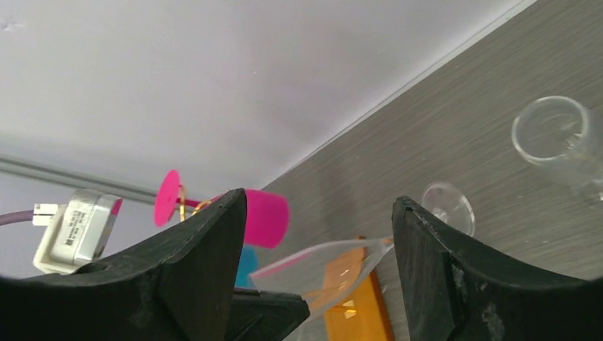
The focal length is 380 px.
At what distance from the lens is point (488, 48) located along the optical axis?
57.3cm

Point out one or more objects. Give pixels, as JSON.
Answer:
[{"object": "held wine glass", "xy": [328, 270]}]

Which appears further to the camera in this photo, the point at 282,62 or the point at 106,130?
the point at 106,130

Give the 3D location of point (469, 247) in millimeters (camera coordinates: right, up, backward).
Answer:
(41, -19, -91)

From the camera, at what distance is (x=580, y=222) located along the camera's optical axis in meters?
0.415

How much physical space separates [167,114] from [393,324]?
1.798 feet

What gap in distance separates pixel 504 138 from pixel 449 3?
226mm

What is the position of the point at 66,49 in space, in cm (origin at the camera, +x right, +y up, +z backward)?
(-36.1, 18.6, -59.6)

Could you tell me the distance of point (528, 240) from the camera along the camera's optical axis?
0.454 meters

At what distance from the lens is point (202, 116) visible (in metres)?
0.750

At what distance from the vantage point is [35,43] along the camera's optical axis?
1.919 feet

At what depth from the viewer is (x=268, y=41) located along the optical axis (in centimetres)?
60.6

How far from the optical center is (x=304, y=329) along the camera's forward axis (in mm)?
722

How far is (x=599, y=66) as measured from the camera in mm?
441

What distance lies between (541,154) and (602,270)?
192 mm

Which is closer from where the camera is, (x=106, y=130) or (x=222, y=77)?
(x=222, y=77)

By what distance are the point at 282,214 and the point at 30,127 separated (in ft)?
1.766

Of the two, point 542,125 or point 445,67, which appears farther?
point 445,67
